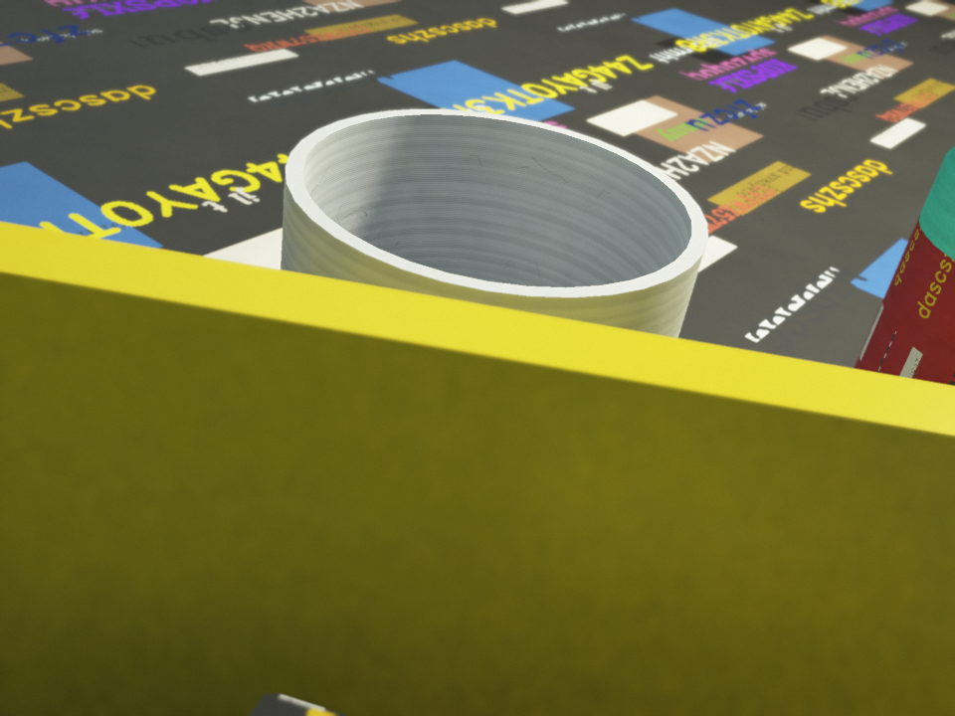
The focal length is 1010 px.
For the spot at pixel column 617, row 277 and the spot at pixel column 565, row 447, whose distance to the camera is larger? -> The spot at pixel column 617, row 277.
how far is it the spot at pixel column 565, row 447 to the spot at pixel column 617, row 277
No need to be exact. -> 11cm.
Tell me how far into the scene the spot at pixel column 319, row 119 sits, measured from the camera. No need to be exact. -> 48cm.
